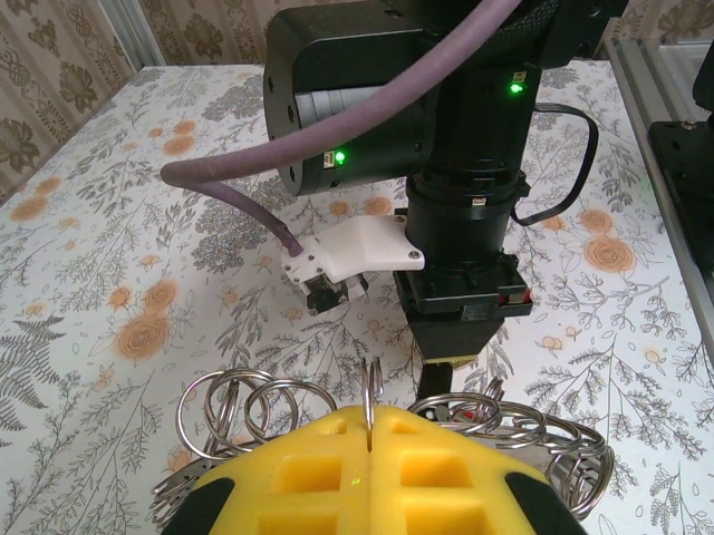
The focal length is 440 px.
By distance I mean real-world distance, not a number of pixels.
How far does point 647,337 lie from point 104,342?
0.43 metres

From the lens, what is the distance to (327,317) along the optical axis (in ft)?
1.18

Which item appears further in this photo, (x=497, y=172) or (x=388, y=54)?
(x=497, y=172)

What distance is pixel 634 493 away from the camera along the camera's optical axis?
0.26 metres

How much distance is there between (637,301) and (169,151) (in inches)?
20.89

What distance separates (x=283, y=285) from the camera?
0.38 meters

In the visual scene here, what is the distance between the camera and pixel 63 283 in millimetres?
415

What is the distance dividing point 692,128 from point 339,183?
0.46 m

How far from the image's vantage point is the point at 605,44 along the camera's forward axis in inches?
23.59

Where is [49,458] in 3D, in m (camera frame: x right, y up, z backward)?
(-0.221, -0.135, -0.306)

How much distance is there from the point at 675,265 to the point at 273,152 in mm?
370

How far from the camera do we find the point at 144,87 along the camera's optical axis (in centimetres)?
66.5

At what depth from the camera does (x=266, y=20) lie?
0.68 metres

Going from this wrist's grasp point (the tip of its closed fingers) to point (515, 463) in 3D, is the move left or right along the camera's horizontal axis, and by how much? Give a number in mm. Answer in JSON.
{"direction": "right", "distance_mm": 22}

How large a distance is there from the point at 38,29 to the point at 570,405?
76.1cm

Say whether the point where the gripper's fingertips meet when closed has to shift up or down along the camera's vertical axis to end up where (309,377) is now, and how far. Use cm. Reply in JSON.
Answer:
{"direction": "down", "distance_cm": 4.7}

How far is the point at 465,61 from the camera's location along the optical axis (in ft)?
0.57

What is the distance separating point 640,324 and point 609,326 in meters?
0.02

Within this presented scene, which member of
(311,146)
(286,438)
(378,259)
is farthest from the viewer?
(378,259)

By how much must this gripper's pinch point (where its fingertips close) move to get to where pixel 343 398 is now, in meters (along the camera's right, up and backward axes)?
(-0.015, -0.059, -0.218)

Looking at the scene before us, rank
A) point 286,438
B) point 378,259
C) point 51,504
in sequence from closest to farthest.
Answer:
point 286,438
point 378,259
point 51,504

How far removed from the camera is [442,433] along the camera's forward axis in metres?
0.08

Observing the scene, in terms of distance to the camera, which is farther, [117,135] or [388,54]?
[117,135]

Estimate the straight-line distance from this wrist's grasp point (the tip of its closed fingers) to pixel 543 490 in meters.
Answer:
0.04

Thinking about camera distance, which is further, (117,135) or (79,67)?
(79,67)

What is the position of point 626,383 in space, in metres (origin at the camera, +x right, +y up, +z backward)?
(0.183, -0.080, -0.297)

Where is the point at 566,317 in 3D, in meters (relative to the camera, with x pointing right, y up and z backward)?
(0.159, -0.038, -0.335)
